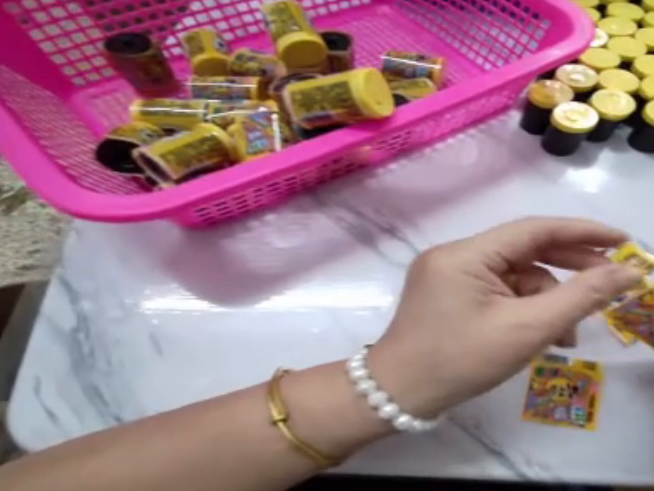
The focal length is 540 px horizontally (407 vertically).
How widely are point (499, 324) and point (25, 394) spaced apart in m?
0.271

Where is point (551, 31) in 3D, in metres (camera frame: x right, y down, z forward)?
(0.153, -0.196, 0.345)

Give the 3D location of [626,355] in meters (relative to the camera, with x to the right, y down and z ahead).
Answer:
(0.177, 0.087, 0.287)

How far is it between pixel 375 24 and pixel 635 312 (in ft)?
1.285

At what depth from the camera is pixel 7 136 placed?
0.312m

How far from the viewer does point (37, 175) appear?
29.7 centimetres

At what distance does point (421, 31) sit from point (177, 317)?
1.163 ft

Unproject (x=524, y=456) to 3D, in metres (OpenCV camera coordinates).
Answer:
(0.104, 0.151, 0.270)

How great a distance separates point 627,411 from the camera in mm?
271

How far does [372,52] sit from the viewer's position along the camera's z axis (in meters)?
0.454

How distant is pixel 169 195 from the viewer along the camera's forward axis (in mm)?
280

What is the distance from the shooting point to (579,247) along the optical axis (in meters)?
0.224

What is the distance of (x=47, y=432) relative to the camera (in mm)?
328

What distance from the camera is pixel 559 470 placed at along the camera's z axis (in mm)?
263

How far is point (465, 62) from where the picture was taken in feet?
1.426

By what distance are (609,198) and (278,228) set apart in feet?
0.758
